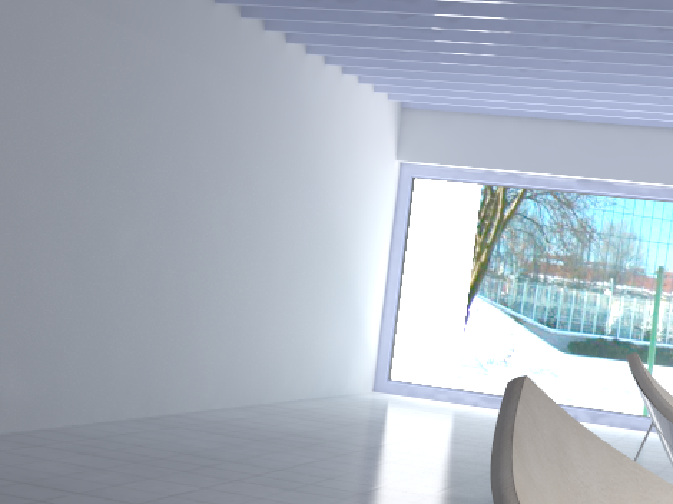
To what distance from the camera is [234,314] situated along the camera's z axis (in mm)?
8316

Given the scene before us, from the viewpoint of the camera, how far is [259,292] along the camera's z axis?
8652 mm

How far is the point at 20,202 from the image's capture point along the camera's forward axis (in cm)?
609

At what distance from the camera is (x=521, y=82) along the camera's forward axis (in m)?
9.11

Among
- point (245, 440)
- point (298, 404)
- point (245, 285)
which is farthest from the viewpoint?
point (298, 404)

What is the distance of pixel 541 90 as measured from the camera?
30.9 ft

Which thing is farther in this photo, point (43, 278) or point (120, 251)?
point (120, 251)

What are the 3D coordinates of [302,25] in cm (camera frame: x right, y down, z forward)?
(-21, -144, 822)

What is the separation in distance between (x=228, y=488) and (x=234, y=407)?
3.19 metres

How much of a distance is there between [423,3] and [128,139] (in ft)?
5.91

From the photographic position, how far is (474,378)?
12.4 m

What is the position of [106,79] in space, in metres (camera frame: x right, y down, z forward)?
(-1.17, -0.88, 6.67)

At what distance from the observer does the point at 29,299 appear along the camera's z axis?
623cm

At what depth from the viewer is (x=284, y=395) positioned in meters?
9.21

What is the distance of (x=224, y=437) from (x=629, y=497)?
174 inches

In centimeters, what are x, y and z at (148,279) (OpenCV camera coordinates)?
(-106, 16, 725)

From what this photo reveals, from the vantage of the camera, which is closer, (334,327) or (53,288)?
(53,288)

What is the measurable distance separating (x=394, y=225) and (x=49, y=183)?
5117 millimetres

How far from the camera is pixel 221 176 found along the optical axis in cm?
796

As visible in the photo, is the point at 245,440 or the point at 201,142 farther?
the point at 201,142

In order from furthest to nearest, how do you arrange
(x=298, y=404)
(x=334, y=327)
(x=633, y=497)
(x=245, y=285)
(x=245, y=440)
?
(x=334, y=327) > (x=298, y=404) > (x=245, y=285) > (x=245, y=440) > (x=633, y=497)

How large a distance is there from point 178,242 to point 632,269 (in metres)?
5.74

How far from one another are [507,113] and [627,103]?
1.31 m
